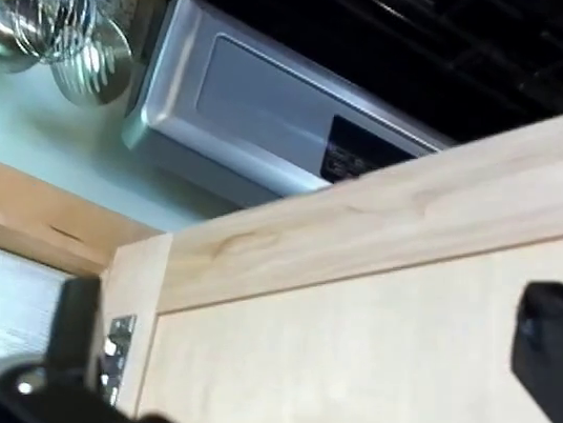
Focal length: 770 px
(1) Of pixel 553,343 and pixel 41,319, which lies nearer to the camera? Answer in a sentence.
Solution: Of pixel 553,343 and pixel 41,319, nearest the camera position is pixel 553,343.
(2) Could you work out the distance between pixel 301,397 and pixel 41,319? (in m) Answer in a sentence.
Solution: The straight-line distance between pixel 301,397 and pixel 41,319 is 0.229 m.
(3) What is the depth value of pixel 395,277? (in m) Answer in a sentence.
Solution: From the viewpoint of this photo, pixel 395,277 is 0.346 m away.
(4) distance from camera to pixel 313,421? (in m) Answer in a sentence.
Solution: Looking through the camera, pixel 313,421 is about 0.333 m away.
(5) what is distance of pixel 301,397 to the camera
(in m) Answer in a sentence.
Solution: Judging by eye, pixel 301,397 is 0.343 m from the camera.
